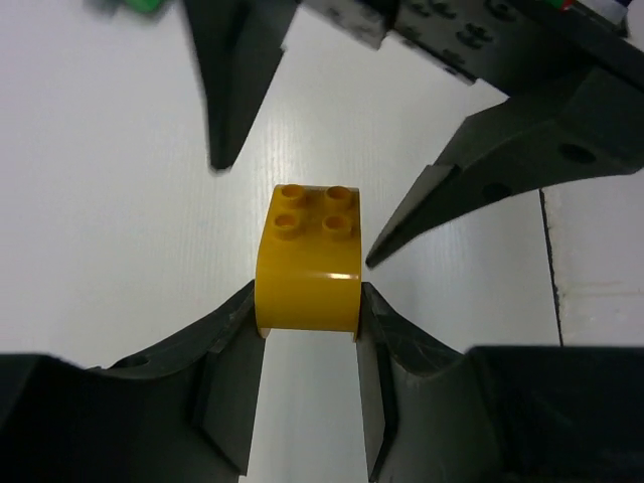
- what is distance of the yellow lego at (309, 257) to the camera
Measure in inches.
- It's 5 in away.
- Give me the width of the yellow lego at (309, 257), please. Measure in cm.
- I'd say 3 cm.
